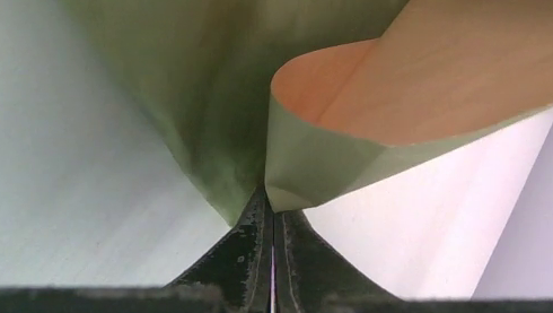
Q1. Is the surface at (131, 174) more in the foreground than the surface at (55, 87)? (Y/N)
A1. N

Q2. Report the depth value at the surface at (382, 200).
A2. Approx. 28.2 centimeters

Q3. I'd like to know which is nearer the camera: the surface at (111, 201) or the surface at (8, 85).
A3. The surface at (8, 85)

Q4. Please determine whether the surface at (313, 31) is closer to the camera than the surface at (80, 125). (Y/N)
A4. N

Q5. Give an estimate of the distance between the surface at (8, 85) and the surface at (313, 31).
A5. Approx. 8.6 centimeters

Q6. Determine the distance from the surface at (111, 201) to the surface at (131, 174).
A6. Approx. 0.9 centimeters

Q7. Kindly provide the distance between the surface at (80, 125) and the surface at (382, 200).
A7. Approx. 20.1 centimeters

